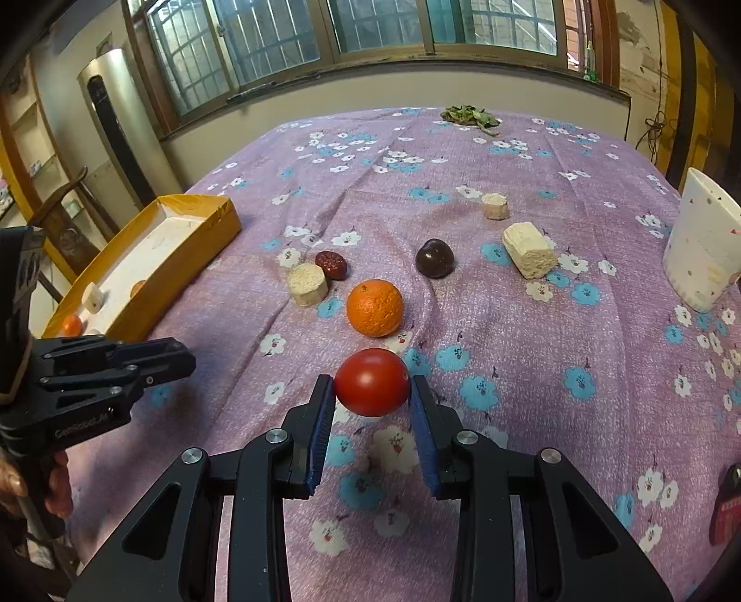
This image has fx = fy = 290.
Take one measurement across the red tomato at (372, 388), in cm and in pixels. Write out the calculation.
Real size ~ 2.8 cm
Edges: (363, 349), (380, 416)
Size in the image = sqrt((380 - 363)**2 + (416 - 349)**2) = 69 px
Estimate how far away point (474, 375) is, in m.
0.15
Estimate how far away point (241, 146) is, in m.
1.36
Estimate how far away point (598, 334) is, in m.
0.14
